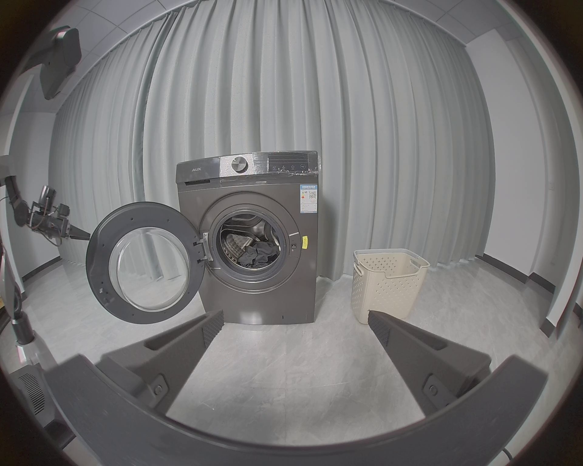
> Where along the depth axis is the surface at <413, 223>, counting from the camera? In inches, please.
42.2
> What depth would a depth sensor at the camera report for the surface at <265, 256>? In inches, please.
31.4
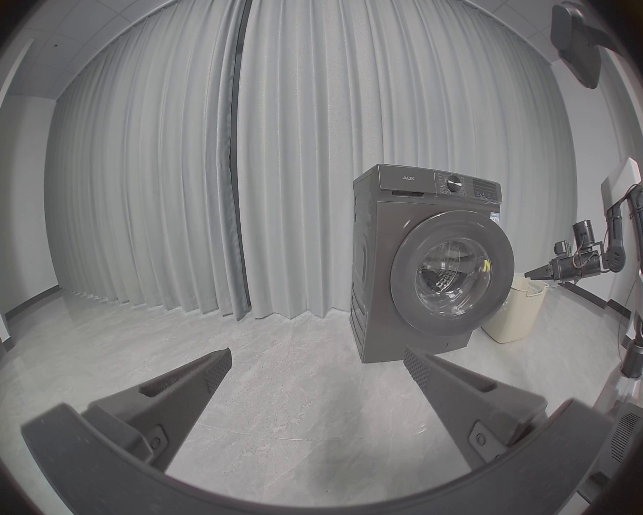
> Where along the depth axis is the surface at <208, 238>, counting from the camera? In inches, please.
40.2
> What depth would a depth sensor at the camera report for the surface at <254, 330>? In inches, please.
40.6
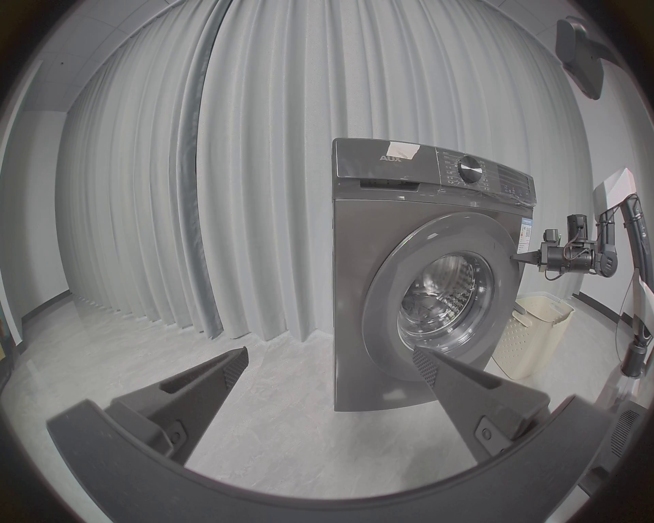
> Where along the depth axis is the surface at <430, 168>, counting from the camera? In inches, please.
11.7
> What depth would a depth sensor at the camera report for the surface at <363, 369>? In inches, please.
17.6
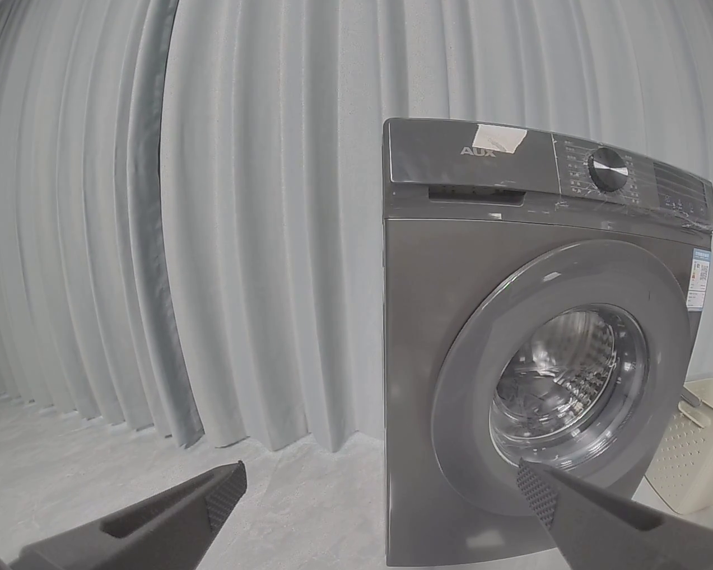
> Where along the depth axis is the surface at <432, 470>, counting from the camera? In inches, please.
15.5
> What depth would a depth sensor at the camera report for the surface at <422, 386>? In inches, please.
14.6
